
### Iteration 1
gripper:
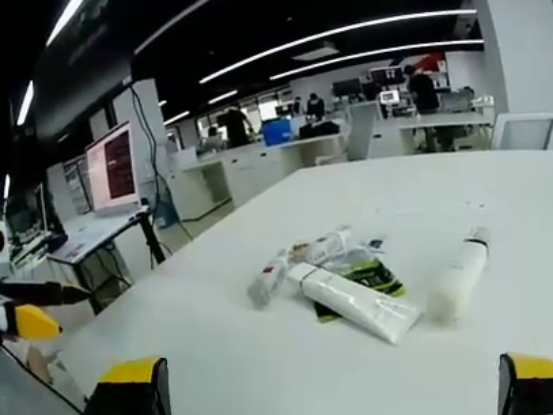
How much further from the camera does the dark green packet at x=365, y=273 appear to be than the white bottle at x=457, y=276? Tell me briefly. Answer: Around 12.8 centimeters deeper.
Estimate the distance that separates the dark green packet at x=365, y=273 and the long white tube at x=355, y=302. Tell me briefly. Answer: ~8.7 centimeters
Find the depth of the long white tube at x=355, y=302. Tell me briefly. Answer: About 31.1 centimeters from the camera.

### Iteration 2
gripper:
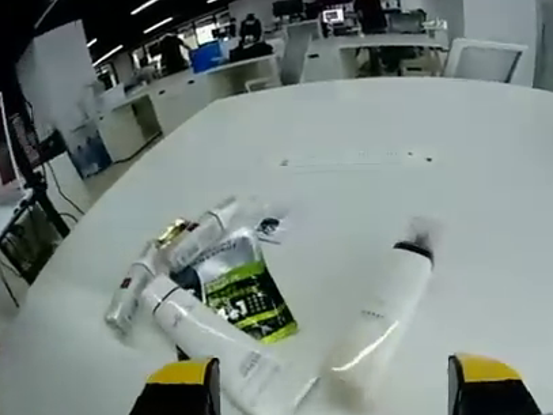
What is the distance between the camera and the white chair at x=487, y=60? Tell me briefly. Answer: Around 75.7 centimeters.
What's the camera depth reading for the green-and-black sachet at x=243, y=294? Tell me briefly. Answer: Close to 27.0 centimeters.
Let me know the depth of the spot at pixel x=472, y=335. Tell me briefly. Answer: Close to 17.0 centimeters.
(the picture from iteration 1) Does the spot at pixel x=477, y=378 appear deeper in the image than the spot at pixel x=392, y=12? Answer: no
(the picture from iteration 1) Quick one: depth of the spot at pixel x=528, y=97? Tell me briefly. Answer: About 173.9 centimeters from the camera.
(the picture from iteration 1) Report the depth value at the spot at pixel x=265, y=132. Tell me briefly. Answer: Estimated at 305.9 centimeters.
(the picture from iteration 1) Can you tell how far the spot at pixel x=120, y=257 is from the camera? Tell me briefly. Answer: Somewhere near 201.8 centimeters.
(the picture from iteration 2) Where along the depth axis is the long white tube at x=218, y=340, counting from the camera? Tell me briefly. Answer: Roughly 21.2 centimeters.
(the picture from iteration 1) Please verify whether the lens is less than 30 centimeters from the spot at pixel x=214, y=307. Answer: no
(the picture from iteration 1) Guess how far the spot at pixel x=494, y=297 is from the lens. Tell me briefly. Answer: About 25.3 centimeters from the camera.
